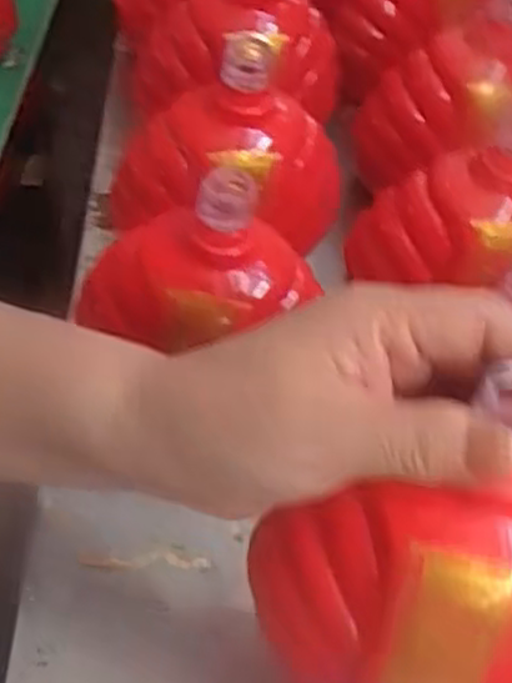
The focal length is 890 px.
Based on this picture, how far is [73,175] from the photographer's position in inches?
54.20

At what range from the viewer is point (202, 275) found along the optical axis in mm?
416

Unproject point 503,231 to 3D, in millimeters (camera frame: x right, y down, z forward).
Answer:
(132, -59, 478)

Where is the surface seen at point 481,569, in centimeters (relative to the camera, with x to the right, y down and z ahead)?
(6.8, 6.9, 28.0)

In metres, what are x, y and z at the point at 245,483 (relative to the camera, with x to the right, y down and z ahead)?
(-0.004, 0.046, 0.291)

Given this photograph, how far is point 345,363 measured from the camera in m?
0.28

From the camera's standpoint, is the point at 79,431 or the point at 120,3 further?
the point at 120,3

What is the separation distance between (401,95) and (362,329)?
13.44 inches

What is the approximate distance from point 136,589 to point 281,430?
22.1 centimetres

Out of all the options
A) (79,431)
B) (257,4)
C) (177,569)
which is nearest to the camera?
(79,431)

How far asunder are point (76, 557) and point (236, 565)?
0.08m

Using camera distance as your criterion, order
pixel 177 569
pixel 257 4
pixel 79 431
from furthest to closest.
pixel 257 4
pixel 177 569
pixel 79 431

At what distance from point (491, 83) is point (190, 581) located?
345 millimetres

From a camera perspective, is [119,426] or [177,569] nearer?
[119,426]

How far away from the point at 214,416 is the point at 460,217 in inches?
9.78

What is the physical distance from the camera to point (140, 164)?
49.5cm

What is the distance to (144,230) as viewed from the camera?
43.8 cm

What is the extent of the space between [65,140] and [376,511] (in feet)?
4.09

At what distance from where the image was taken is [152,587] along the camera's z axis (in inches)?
18.34

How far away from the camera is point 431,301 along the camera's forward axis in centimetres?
28.8

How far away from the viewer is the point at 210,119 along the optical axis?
18.52 inches

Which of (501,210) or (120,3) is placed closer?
(501,210)

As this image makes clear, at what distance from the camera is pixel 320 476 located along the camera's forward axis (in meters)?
0.28
